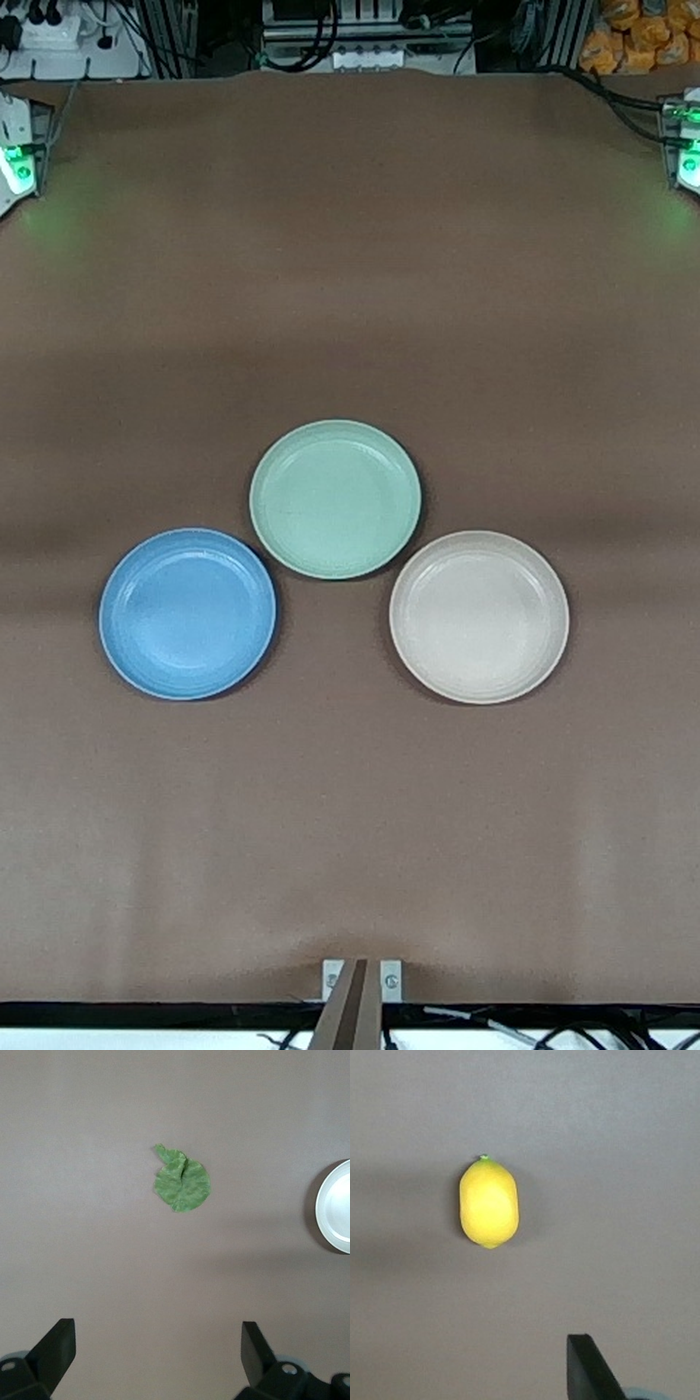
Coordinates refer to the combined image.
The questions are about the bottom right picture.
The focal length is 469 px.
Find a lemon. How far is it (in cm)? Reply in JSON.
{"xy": [488, 1202], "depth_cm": 44.1}
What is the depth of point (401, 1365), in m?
0.519
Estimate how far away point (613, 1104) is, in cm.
48.9
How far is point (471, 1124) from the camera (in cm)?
49.4
